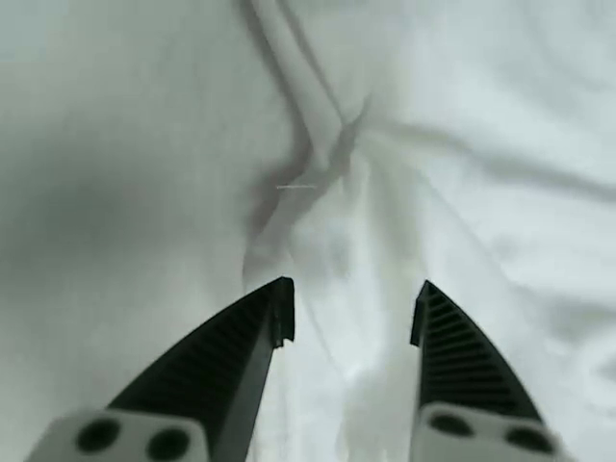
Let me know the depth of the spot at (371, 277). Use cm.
Looks like 16 centimetres.
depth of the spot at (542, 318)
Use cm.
Roughly 17 centimetres.
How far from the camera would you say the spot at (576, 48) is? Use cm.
The spot at (576, 48) sits about 15 centimetres away.
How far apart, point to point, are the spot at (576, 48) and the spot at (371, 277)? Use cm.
~11 centimetres
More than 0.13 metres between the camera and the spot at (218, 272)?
yes
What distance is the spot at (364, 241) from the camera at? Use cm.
16 centimetres from the camera.
